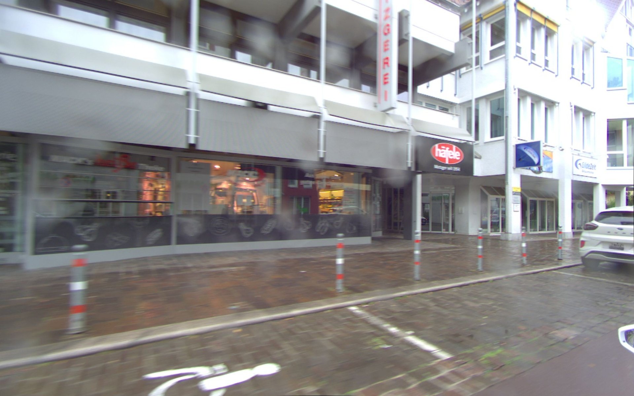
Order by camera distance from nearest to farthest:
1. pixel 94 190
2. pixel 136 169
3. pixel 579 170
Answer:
1. pixel 94 190
2. pixel 136 169
3. pixel 579 170

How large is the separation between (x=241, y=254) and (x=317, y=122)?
12.2 feet

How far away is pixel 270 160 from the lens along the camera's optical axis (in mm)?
9891

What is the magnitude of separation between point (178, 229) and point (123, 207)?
2.43 m

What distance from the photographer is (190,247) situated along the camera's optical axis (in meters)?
8.65

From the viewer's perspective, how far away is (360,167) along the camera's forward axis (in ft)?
38.2

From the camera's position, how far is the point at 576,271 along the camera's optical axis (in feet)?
25.6

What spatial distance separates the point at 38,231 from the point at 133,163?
3.41 m

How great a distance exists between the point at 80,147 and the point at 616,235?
13337 mm

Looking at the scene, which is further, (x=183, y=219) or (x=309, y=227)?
(x=309, y=227)

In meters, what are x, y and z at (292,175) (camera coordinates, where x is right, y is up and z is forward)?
(-0.88, 0.76, 10.38)

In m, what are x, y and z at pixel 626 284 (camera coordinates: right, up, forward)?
(6.69, -1.77, 7.09)

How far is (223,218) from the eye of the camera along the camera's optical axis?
9102 millimetres

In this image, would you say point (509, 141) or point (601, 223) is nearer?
point (601, 223)

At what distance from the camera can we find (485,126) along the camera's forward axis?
50.8ft

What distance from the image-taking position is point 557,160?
1644 centimetres

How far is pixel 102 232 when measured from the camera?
7292 mm

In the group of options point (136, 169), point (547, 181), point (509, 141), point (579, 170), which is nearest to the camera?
point (136, 169)

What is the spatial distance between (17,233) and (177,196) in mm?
3280

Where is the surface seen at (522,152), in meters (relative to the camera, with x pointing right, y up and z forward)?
(8.69, 1.95, 13.90)

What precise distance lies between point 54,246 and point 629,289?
1224 centimetres

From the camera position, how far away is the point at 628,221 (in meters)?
7.18
